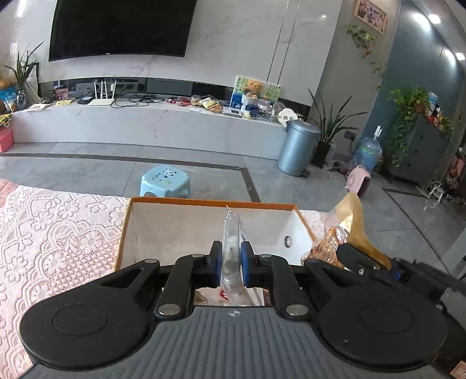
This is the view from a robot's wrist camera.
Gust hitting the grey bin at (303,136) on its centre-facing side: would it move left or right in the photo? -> right
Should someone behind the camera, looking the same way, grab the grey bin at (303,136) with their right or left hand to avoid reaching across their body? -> right
